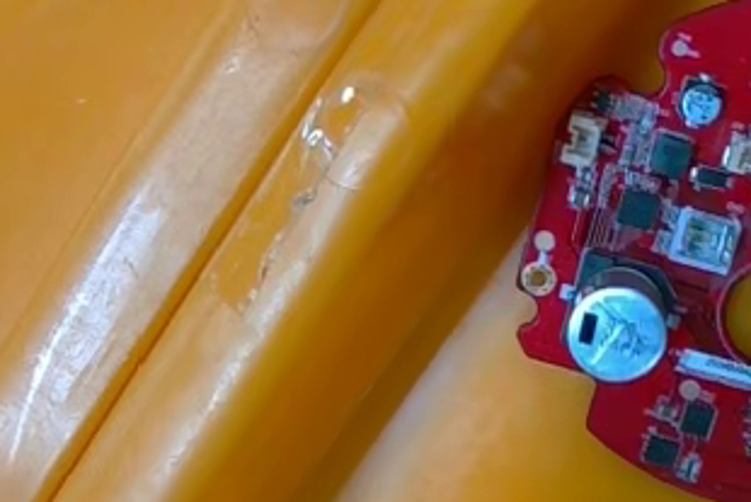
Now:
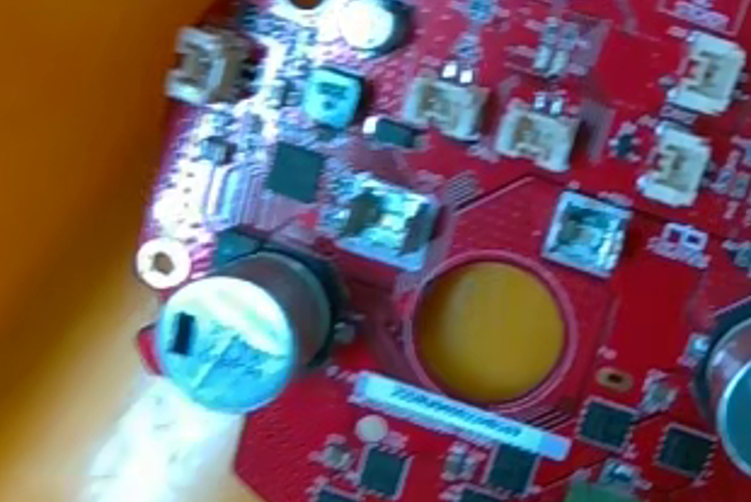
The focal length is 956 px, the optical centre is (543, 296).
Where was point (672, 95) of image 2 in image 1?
out of view
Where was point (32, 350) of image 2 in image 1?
[436, 346]
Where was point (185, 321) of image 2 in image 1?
[589, 319]
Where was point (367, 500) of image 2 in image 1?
[685, 442]
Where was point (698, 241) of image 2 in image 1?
out of view
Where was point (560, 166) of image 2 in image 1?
out of view
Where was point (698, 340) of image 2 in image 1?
out of view
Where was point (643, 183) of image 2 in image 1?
out of view
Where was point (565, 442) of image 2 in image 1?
out of view
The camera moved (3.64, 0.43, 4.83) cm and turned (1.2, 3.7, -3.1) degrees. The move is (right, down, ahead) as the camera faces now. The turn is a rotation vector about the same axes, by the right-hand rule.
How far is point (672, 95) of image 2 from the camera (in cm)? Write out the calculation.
Same point in image 1: out of view, so can't triangulate
Estimated depth: about 10.9 cm
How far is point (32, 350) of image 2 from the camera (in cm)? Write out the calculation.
Same point in image 1: (436, 346)
Lens distortion: small
Corrected for the turn = (436, 346) rotated by (-1.2, -3.7, 3.1) degrees = (370, 359)
Parallax in x = 370 - 32 = 338 px
Pixels from centre = 370 - 543 = -173 px
Depth = (focal length * move right - pixels from centre * move ahead) / parallax = (956 * 3.64 - (-173) * 4.83) / 338 = (3479.84 - (-835.59)) / 338 = 4315.43 / 338 = 12.8 cm
